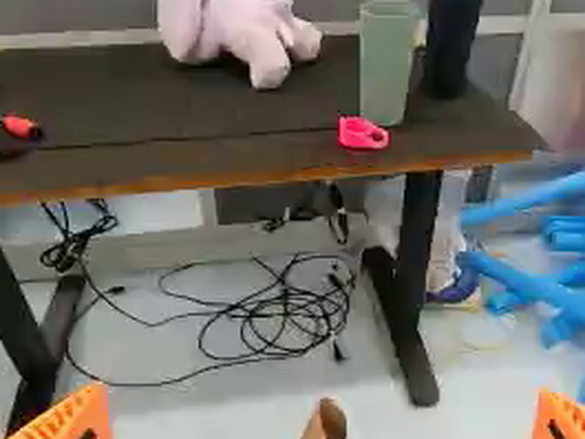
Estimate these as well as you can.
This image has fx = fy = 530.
Operator: Give the depth of the pale pink plush toy near 235,23 relative to the camera.
Options: 207.6 cm | 102.6 cm | 419.9 cm
Robot: 102.6 cm
Operator: Q: distance between the dark tabletop near 107,93 and the green cup near 387,62?
Options: 51.7 cm | 145.5 cm | 86.7 cm
Robot: 51.7 cm
Operator: What's the camera's distance to the black cup near 449,40?
Options: 180.3 cm | 47.1 cm | 352.9 cm | 92.2 cm
Robot: 92.2 cm
Operator: Tell which is farther away: the green cup near 387,62 or the dark tabletop near 107,93.
Options: the dark tabletop | the green cup
Robot: the dark tabletop
Operator: Compare the surface at 210,411 with the surface at 365,206: which one is closer to the camera?
Options: the surface at 365,206 | the surface at 210,411
Robot: the surface at 210,411
Operator: distance camera the surface at 290,305
Options: 147.5 cm | 300.1 cm
Robot: 147.5 cm
Operator: Tell me how far it is between the black cup near 449,40 and the surface at 365,206.
Options: 61.3 cm | 119.3 cm
Robot: 61.3 cm
Operator: closer one? the surface at 385,142 / the surface at 533,358
Options: the surface at 533,358 | the surface at 385,142
Robot: the surface at 385,142
